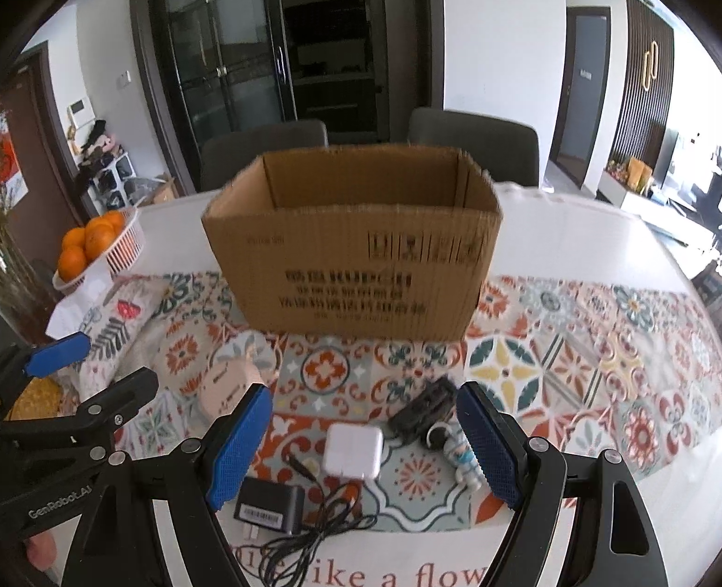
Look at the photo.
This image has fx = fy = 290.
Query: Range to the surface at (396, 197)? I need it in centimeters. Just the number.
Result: 32
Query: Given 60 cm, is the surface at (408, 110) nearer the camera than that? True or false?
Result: False
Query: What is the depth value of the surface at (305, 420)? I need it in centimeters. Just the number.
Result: 24
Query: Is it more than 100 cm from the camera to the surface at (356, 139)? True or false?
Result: True
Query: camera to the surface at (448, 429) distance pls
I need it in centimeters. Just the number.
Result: 22
